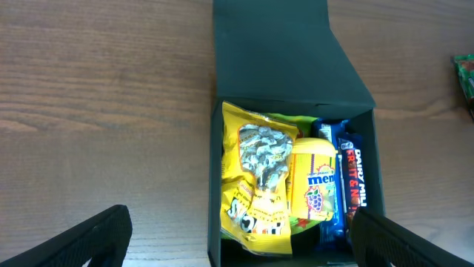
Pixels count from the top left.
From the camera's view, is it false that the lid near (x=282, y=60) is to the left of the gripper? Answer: yes
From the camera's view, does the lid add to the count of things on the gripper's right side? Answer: yes
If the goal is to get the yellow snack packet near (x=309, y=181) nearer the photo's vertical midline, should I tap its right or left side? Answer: right
